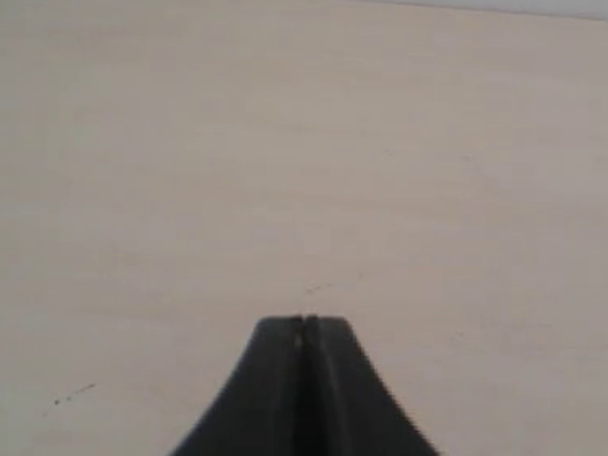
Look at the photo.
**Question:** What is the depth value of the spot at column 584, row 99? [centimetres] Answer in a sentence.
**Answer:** The camera is separated from the spot at column 584, row 99 by 53.0 cm.

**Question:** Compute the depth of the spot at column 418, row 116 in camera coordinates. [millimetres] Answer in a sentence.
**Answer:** From the lens, the spot at column 418, row 116 is about 506 mm away.

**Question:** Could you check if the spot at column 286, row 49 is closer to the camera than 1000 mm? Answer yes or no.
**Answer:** Yes

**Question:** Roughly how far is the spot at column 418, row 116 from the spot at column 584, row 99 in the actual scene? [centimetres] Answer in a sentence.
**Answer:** The spot at column 418, row 116 and the spot at column 584, row 99 sit about 11.8 cm from each other.

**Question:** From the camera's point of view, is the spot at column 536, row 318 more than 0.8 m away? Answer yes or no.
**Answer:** No

